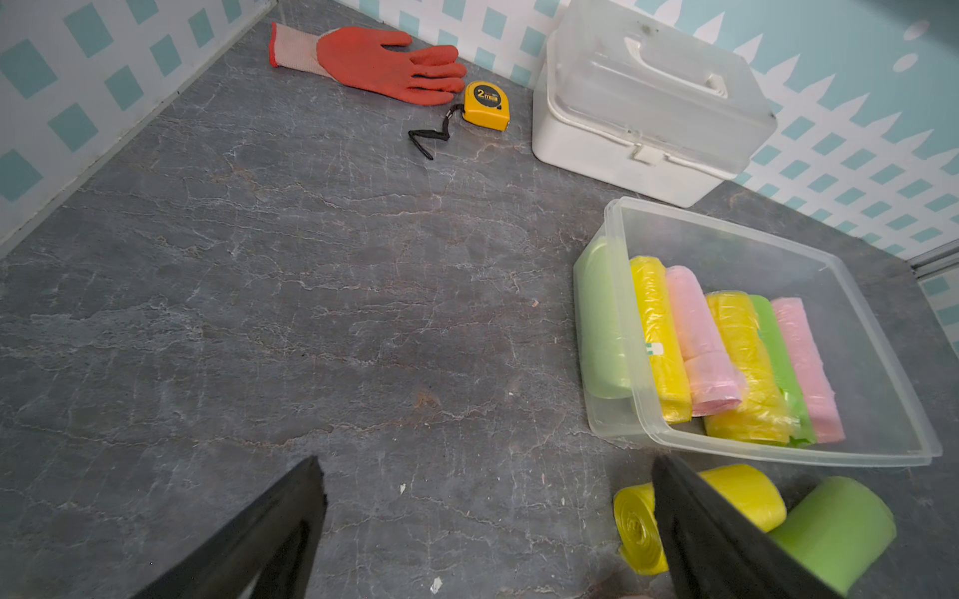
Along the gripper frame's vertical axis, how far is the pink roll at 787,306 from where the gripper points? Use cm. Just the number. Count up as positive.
-9.8
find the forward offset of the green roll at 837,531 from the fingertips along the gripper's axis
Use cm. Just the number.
10.4
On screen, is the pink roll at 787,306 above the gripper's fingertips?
yes
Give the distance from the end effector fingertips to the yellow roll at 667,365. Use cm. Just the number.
25.4
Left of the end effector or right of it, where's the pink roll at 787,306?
right
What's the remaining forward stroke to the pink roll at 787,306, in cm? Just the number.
26.7
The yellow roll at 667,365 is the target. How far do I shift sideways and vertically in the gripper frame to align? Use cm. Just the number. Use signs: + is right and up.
16.0, -9.9
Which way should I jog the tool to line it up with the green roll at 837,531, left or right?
right
